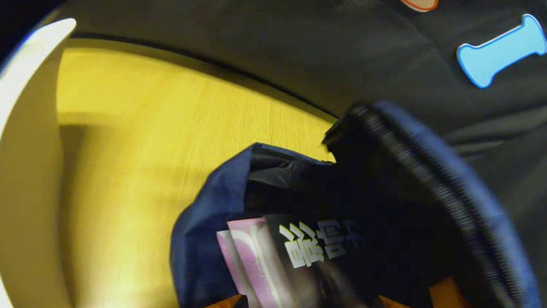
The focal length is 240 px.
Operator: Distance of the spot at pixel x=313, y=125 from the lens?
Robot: 51.6 cm
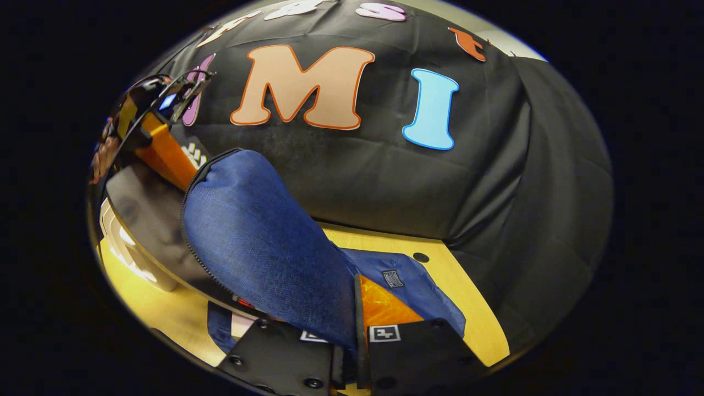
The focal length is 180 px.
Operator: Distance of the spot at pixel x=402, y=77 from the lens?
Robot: 36.7 cm
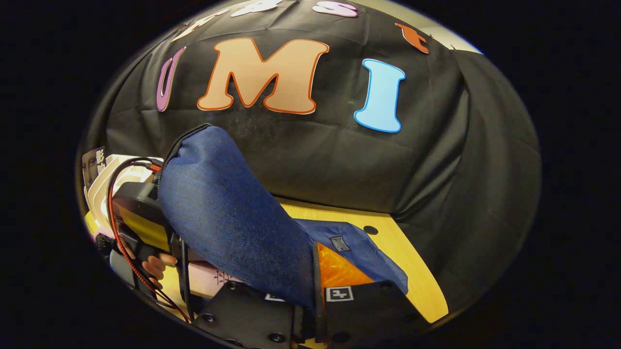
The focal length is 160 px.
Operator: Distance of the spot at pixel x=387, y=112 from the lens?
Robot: 41.7 cm
